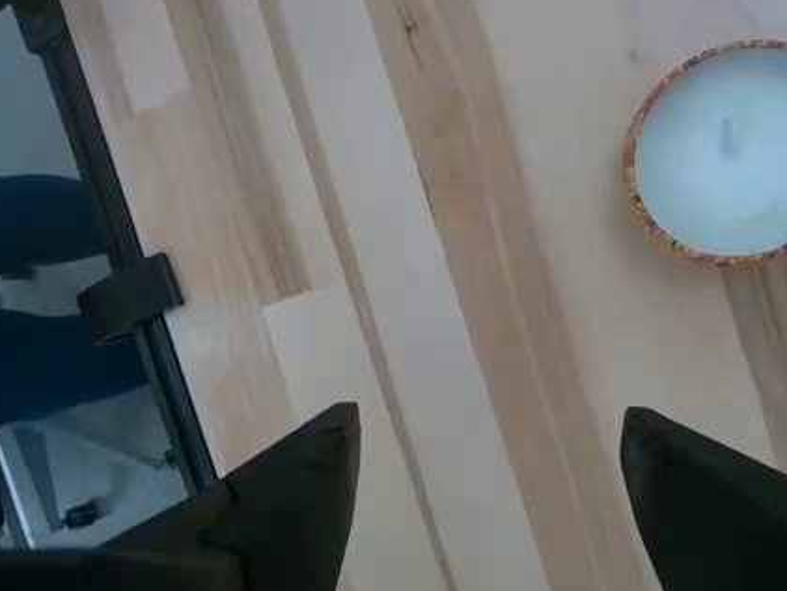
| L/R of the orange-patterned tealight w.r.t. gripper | Right |
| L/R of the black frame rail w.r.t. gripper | Left |
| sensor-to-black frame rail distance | 11 inches |
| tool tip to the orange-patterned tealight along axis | 3 inches |
